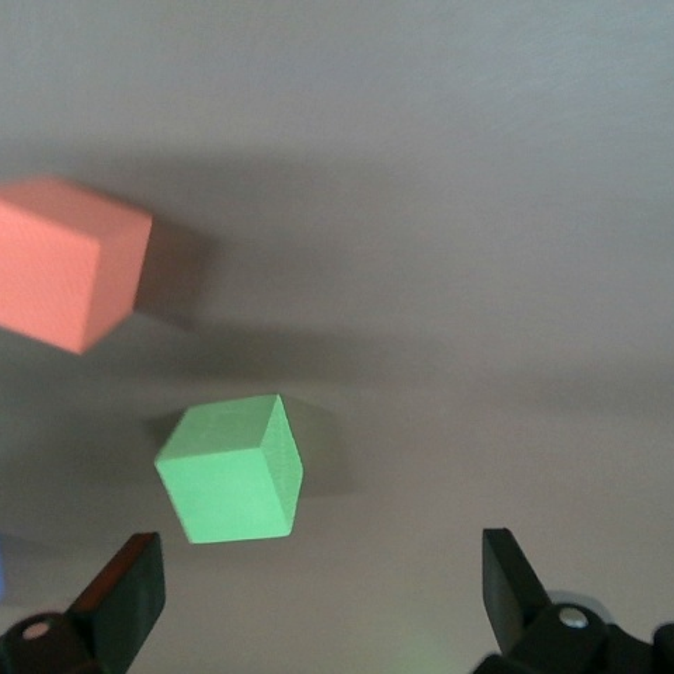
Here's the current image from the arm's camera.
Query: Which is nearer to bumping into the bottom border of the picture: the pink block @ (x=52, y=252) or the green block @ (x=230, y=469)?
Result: The green block.
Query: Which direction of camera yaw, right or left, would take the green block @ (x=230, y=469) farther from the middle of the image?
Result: Right.
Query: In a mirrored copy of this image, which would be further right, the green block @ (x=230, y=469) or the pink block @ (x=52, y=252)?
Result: The pink block.
